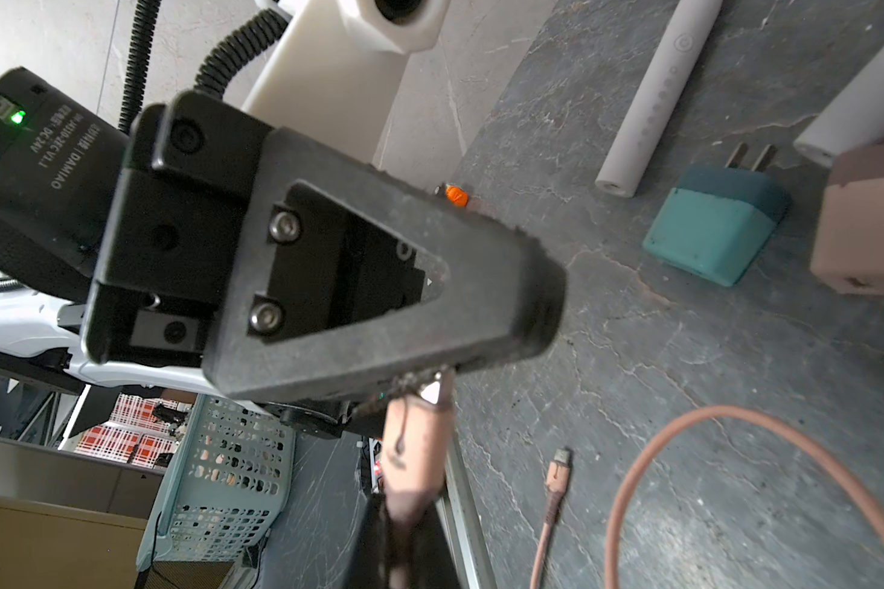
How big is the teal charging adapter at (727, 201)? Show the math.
Actual size ~ 6.6 cm
Edges: (683, 268), (765, 147)
Apparent size = sqrt((765 - 683)**2 + (268 - 147)**2) = 146 px
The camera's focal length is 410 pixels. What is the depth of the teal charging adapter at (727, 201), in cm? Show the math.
Distance = focal length * actual size / apparent size = 410 * 6.6 / 146 = 18.5 cm
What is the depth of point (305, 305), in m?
0.11
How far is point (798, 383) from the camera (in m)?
0.16
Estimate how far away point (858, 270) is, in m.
0.14
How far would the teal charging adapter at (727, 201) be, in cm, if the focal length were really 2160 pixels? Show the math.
Distance = focal length * actual size / apparent size = 2160 * 6.6 / 146 = 97.6 cm
